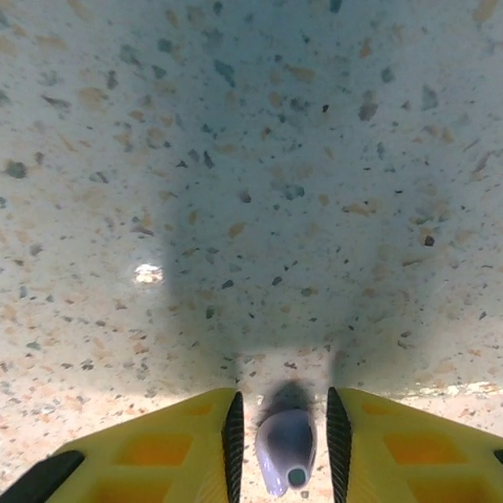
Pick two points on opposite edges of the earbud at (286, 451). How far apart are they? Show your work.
Actual size ≈ 1.4 cm
Edge pixels: (258, 458), (314, 446)
Apparent size = √((314 - 258)² + (458 - 446)²) = 57 px
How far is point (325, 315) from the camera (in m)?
0.086
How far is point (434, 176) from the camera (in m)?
0.071
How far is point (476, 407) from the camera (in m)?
0.097
